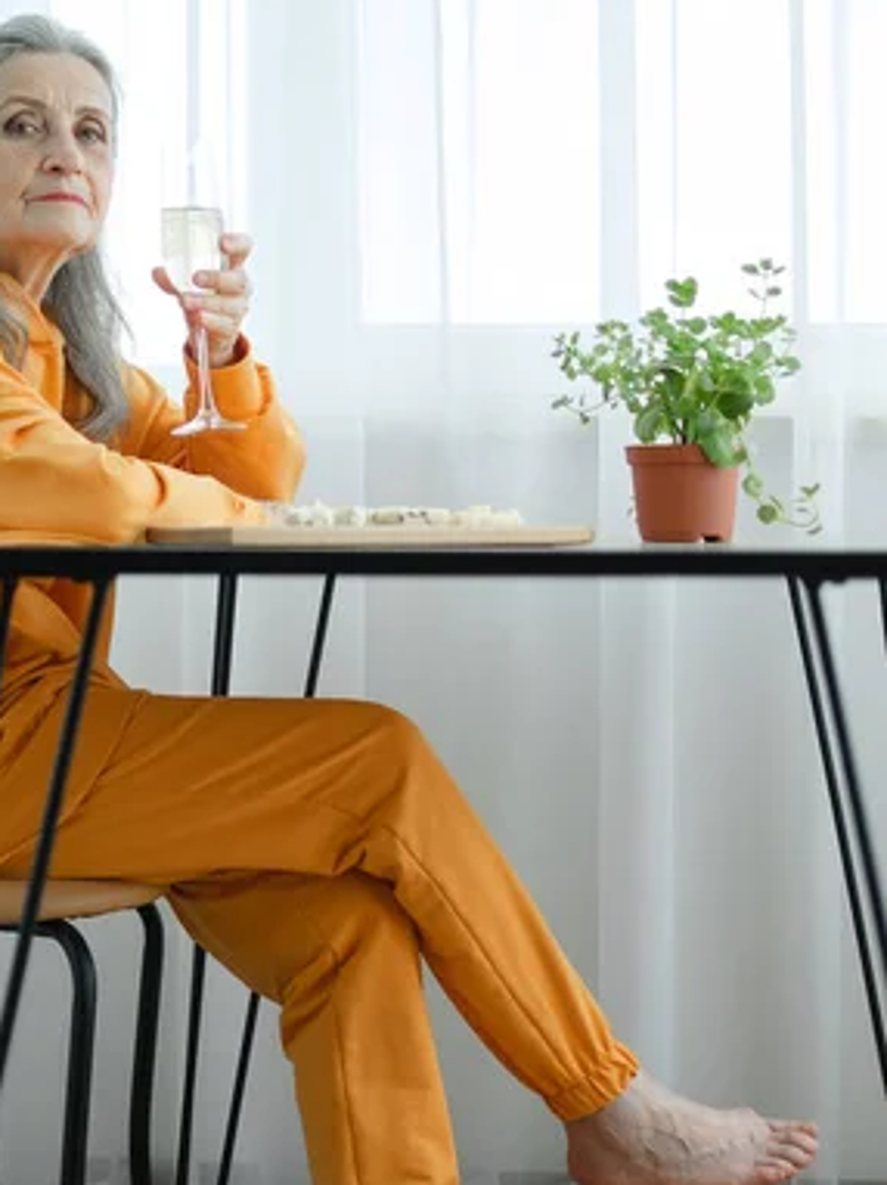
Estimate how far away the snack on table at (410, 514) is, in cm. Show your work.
Opposite edges: (266, 515), (522, 520)
True span ≈ 19.9 cm
Apparent span = √((522 - 266)² + (520 - 515)²) = 256 px
Focal length ≈ 2390 px
Distance from the camera = focal length × true span / apparent span = 2390 × 19.9 / 256 = 185.8 cm
